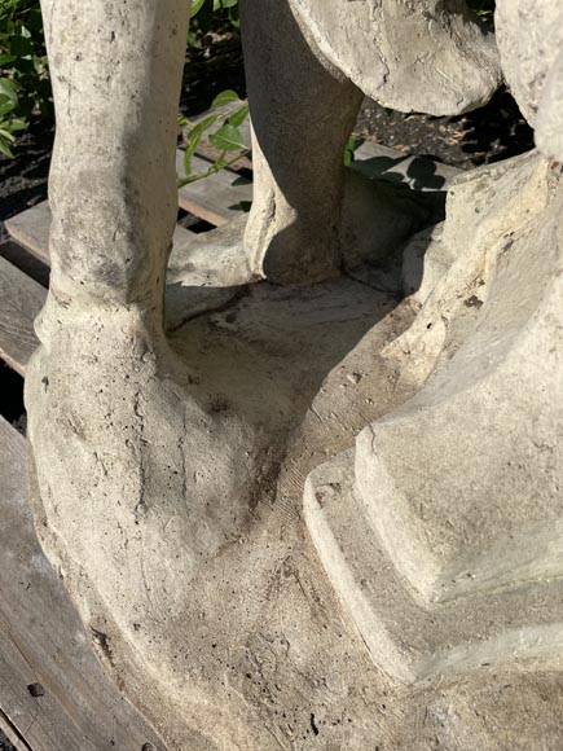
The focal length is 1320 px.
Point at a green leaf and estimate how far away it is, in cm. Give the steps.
Location: (196, 140)
Opposite edges: (185, 172), (210, 115)
Size in pixels = sqrt((210 - 185)**2 + (172 - 115)**2) = 62 px
Actual size ~ 7.0 cm
Distance = focal length * actual size / size in pixels = 1320 * 7.0 / 62 = 149.0 cm
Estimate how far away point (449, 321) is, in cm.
114.7
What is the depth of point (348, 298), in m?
1.300
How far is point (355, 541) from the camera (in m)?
1.061
